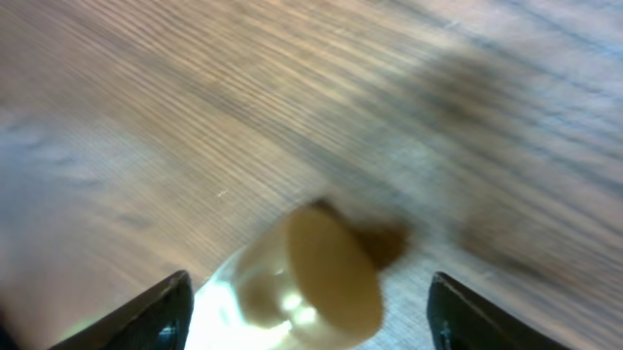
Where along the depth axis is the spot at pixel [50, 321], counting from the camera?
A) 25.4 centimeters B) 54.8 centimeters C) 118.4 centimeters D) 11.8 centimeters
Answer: A)
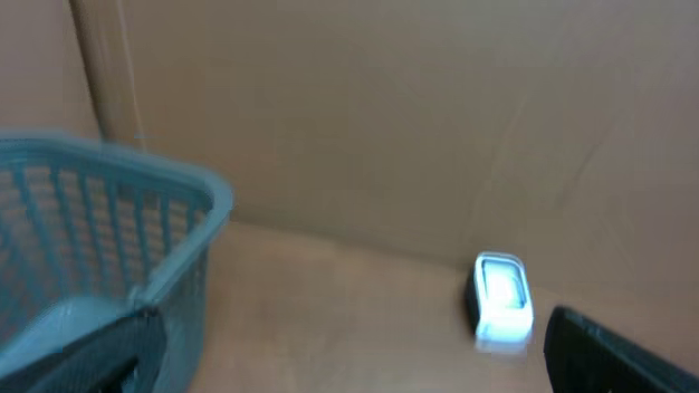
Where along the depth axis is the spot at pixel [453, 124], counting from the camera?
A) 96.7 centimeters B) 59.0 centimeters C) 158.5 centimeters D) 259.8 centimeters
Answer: B)
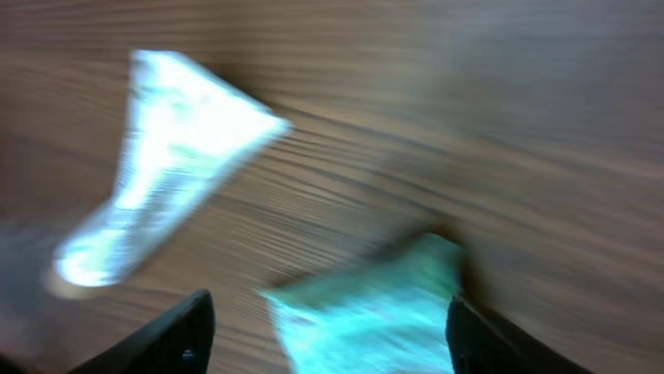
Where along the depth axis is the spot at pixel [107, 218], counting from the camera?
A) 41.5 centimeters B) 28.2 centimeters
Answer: B)
